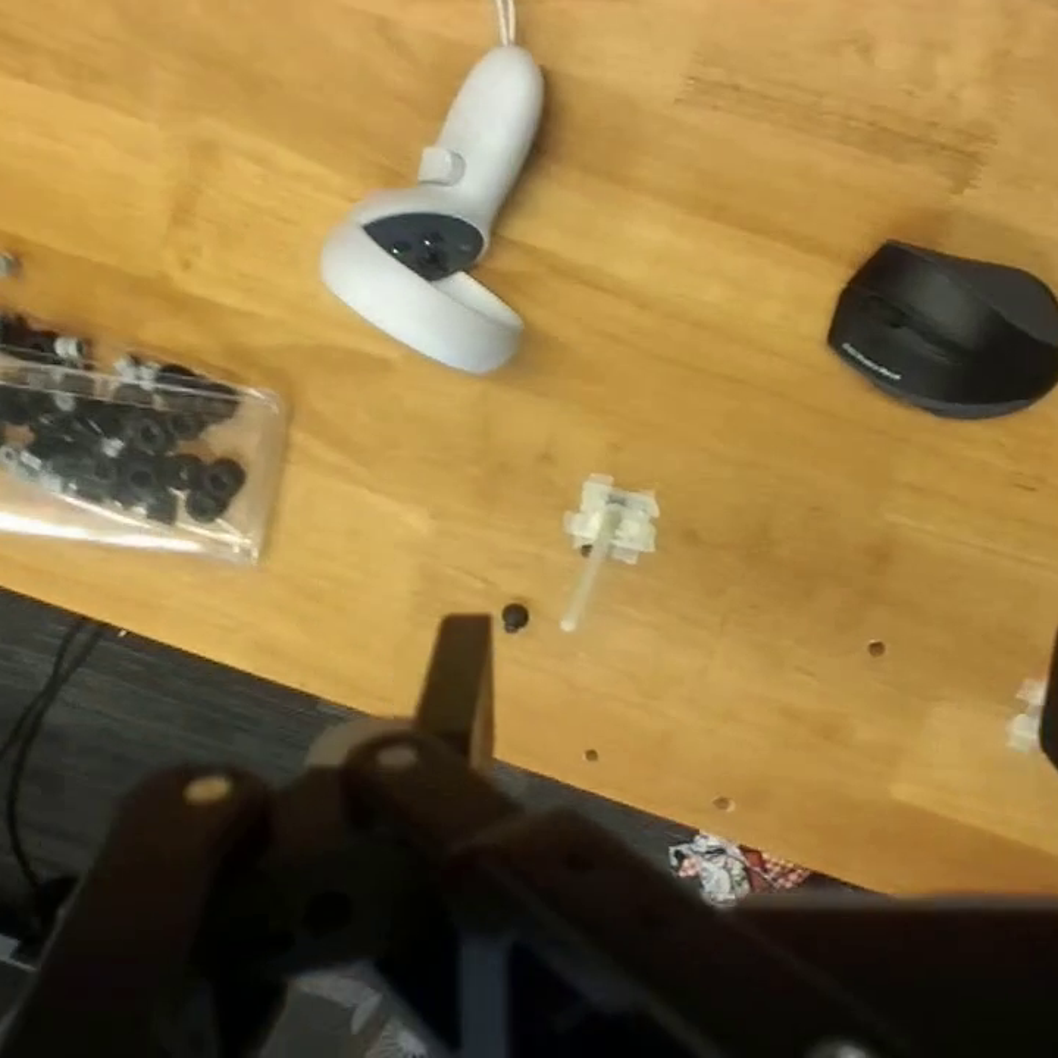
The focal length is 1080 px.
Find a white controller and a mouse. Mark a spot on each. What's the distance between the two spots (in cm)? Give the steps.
White controller: pixel (404, 247), depth ≈ 48.3 cm
Mouse: pixel (947, 332), depth ≈ 46.1 cm
Difference across the image ≈ 23.9 cm
Depth difference = 48.3 − 46.1 = 2.2 cm
Distance = √(difference across the image² + depth difference²) = √(23.9² + 2.2²) = 24.0 cm
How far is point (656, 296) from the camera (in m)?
0.513
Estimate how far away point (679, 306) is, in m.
0.513
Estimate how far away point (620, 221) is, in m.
0.501
